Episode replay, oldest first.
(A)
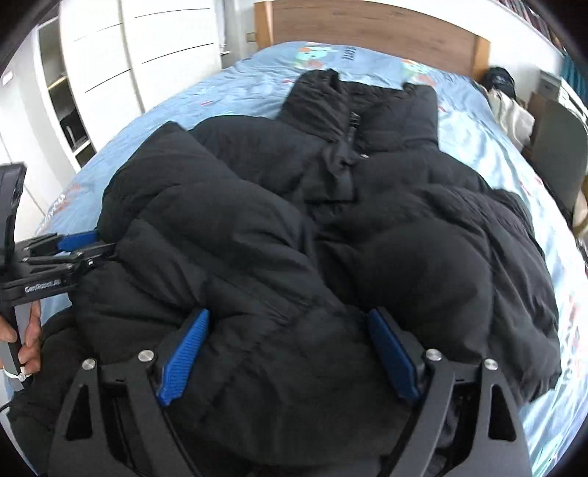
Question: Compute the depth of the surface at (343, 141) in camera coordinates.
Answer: From the viewpoint of this photo, the surface at (343, 141) is 25.5 cm away.

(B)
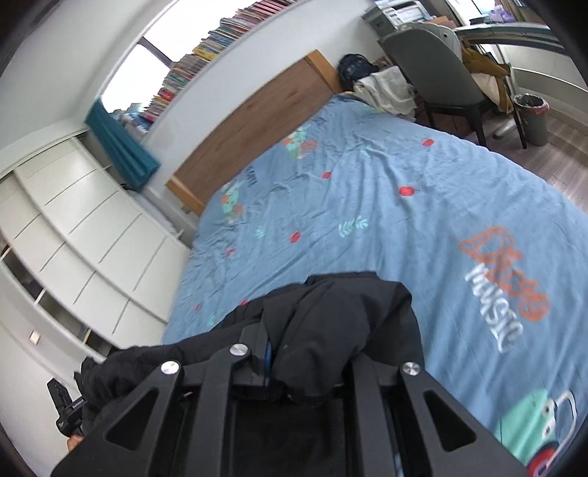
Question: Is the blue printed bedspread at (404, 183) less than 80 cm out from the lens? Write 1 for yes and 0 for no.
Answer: 1

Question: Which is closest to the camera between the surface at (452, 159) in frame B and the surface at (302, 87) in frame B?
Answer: Weighing the surface at (452, 159) in frame B against the surface at (302, 87) in frame B for camera distance, the nearer is the surface at (452, 159) in frame B.

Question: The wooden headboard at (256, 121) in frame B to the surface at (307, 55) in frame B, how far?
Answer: The distance of the wooden headboard at (256, 121) in frame B from the surface at (307, 55) in frame B is about 61.9 cm.

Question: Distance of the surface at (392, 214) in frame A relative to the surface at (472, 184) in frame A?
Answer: In the real scene, the surface at (472, 184) in frame A and the surface at (392, 214) in frame A are separated by 16.2 cm, point to point.

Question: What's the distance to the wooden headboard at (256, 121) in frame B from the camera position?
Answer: The range from the camera to the wooden headboard at (256, 121) in frame B is 142.1 cm.

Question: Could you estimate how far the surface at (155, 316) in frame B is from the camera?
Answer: The surface at (155, 316) in frame B lies at roughly 128.4 cm from the camera.

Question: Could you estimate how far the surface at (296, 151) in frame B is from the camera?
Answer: The camera's distance to the surface at (296, 151) in frame B comes out to 118.5 cm.

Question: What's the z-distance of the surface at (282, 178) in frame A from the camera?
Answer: The picture puts the surface at (282, 178) in frame A at a depth of 22.1 cm.

